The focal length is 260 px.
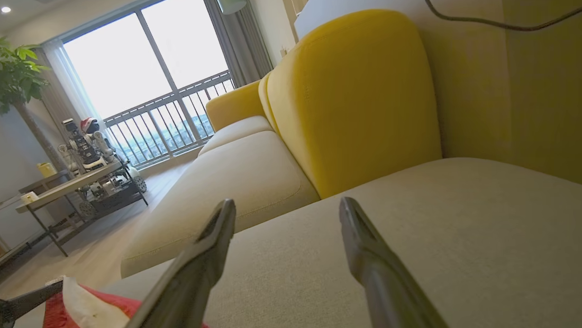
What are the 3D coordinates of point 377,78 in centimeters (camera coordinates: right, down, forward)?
(17.1, -16.9, 52.1)

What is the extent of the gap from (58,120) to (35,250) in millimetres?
1531

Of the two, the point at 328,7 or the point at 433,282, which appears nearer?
the point at 433,282

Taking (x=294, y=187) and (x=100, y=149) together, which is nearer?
(x=294, y=187)

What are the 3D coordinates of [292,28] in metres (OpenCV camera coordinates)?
(0.010, -0.829, 1.593)

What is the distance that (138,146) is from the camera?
332.5 centimetres

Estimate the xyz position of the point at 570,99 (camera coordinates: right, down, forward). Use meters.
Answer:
(0.425, -0.098, 0.390)

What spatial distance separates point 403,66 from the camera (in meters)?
0.513

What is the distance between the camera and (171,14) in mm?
2957

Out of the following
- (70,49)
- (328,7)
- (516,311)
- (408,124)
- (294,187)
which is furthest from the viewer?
(70,49)

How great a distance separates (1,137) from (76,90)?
951mm

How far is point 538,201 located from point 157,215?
0.861m

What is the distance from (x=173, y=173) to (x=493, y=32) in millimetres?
3062

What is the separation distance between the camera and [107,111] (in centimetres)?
316.6

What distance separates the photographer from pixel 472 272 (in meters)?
0.240

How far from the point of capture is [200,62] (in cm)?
315.0

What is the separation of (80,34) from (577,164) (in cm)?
409.5

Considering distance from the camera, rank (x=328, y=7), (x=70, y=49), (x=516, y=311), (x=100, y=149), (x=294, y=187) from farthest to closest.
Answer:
(x=70, y=49) → (x=100, y=149) → (x=328, y=7) → (x=294, y=187) → (x=516, y=311)

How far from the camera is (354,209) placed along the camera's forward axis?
9.8 cm

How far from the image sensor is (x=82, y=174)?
2.351 m

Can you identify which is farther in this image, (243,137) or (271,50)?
(271,50)

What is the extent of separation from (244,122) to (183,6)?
186.7 cm

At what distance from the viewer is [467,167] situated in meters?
0.429
